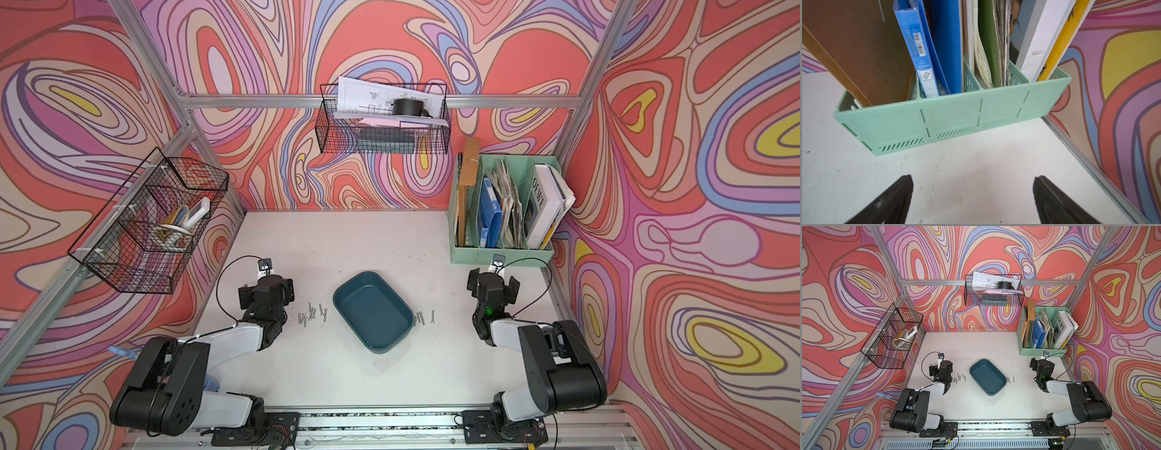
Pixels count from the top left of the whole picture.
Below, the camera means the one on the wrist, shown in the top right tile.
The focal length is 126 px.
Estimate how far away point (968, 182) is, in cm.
18.0
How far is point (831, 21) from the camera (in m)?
0.108
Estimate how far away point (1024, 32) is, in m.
0.196
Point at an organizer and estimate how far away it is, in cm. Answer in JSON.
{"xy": [949, 120], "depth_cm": 18.7}
